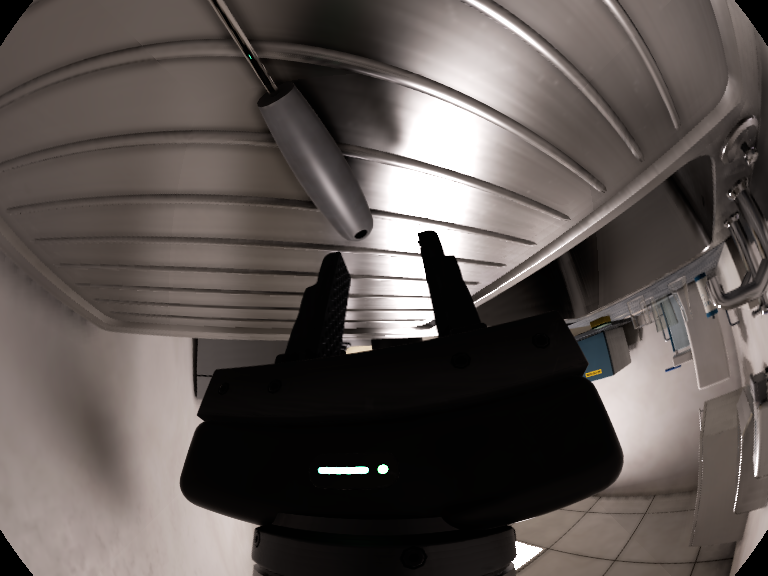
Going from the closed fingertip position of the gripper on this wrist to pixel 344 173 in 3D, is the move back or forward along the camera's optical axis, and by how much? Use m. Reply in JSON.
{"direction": "back", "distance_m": 0.041}

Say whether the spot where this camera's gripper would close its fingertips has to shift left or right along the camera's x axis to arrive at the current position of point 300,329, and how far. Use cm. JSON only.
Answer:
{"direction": "left", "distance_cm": 3.3}

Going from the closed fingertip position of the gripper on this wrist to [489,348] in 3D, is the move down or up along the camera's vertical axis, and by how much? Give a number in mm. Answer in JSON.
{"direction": "down", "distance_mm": 33}

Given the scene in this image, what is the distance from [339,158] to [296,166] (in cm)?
1.9

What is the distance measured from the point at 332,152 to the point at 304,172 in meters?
0.014

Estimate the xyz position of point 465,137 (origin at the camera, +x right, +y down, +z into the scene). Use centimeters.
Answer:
(4.2, -7.7, 12.1)

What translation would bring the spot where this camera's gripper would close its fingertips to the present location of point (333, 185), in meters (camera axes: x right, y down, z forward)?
(-0.021, -0.027, -0.040)

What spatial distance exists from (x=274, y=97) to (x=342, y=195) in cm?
5.8

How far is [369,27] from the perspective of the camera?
66 mm

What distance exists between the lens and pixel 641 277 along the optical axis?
1.670ft

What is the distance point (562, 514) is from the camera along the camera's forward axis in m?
1.548

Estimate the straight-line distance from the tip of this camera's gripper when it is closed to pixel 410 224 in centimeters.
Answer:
4.8

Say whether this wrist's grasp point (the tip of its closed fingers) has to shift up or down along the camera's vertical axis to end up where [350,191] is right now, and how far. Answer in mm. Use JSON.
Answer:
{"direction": "up", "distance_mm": 28}

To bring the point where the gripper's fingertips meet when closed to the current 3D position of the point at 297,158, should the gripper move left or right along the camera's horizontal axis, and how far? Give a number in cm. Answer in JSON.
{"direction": "left", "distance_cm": 3.2}

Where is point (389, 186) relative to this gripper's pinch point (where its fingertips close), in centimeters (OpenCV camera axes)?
(0.4, -4.1, -0.3)

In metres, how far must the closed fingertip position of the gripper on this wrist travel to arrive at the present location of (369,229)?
0.020

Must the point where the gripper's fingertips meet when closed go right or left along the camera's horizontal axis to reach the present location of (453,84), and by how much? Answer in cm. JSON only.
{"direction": "right", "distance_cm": 3.1}

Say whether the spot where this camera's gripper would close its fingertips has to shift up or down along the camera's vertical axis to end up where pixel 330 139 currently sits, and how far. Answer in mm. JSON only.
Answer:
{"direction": "up", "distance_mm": 41}

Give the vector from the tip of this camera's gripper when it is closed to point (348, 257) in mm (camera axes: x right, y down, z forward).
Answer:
(-28, -7, 66)

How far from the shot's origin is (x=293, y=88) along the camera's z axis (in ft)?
0.229
